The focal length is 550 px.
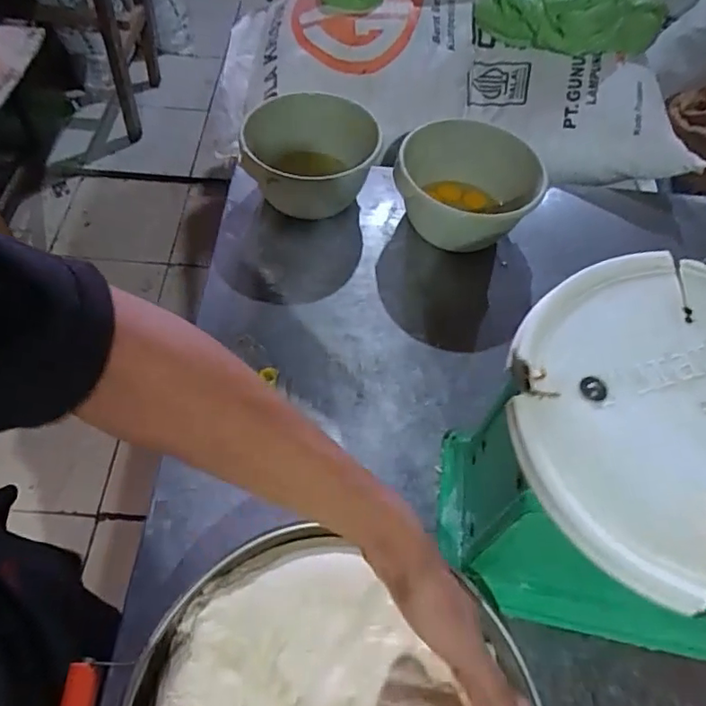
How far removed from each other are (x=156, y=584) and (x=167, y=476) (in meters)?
0.101

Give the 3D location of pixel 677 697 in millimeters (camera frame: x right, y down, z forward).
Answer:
(285, 300, 541)

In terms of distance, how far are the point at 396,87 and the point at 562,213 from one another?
0.352 metres

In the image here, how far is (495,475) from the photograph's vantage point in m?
0.556

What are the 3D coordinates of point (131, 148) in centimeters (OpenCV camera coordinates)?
(-86.4, -79.9, 201.9)

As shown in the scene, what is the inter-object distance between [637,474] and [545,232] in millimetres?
577

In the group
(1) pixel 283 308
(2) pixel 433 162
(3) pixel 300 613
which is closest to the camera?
(3) pixel 300 613

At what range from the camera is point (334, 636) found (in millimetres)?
477

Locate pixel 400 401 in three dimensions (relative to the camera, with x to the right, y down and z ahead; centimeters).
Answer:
(5.4, 5.4, 66.9)

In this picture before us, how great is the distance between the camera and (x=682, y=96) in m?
2.067

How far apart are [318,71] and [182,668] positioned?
84.2cm

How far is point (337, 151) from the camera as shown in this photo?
32.86 inches

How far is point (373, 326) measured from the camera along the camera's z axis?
2.341 ft

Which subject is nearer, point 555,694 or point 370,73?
point 555,694

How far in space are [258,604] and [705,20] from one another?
2.503 m

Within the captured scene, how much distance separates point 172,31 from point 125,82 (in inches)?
22.65

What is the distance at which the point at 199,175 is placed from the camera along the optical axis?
6.366ft

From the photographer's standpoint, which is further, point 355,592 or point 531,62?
point 531,62

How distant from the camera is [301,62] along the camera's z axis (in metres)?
0.886

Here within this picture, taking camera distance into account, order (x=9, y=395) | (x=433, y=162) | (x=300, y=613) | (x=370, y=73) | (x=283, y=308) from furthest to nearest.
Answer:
(x=370, y=73) → (x=433, y=162) → (x=283, y=308) → (x=300, y=613) → (x=9, y=395)

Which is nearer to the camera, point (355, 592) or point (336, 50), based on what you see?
point (355, 592)

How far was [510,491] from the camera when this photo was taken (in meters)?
0.538

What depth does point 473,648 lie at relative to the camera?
36.7 centimetres
